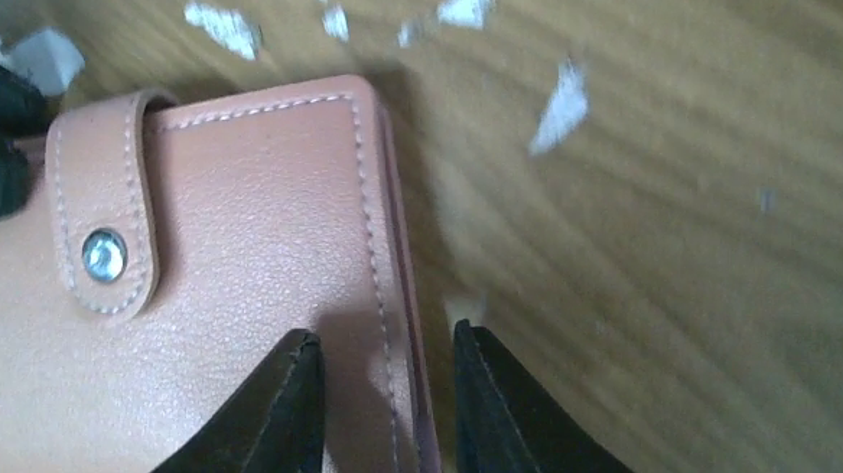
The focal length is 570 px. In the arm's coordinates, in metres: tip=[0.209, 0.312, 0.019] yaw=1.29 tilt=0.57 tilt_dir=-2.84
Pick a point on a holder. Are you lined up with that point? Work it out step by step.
Holder: at (241, 266)
Going straight down, the gripper lands at: (390, 360)
Error right in the image ≈ -0.024 m
Error up in the image ≈ 0.016 m
Image right, in the arm's axes = (cos(yaw), sin(yaw)) = (cos(1.29), sin(1.29)) = (0.277, 0.961)
Image up, in the arm's axes = (-sin(yaw), cos(yaw)) = (-0.961, 0.277)
Move = error right × image right + error up × image up = -0.024 × (0.277, 0.961) + 0.016 × (-0.961, 0.277) = (-0.022, -0.019) m
New position = tip + move = (0.209, 0.312) + (-0.022, -0.019) = (0.187, 0.293) m
Distance to move = √((-0.022)² + (-0.019)²) = 0.029 m
Lined up (within 0.02 m)? 0.029 ≥ 0.02, so no
